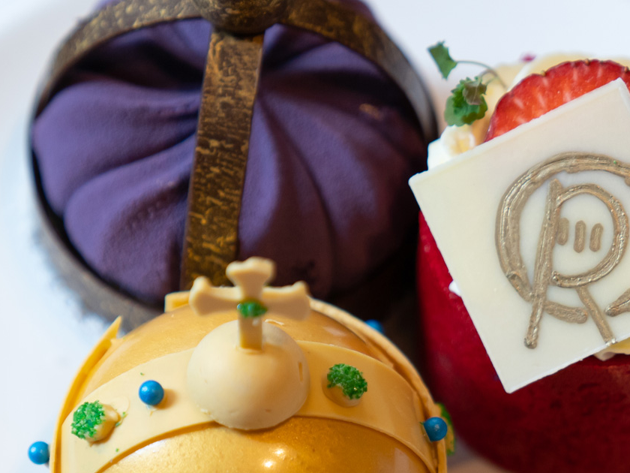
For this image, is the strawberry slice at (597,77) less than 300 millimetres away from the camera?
yes

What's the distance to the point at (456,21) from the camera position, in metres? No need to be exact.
about 0.29 metres

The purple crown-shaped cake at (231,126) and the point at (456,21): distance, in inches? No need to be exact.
about 3 inches

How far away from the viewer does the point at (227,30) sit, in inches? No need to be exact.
about 9 inches

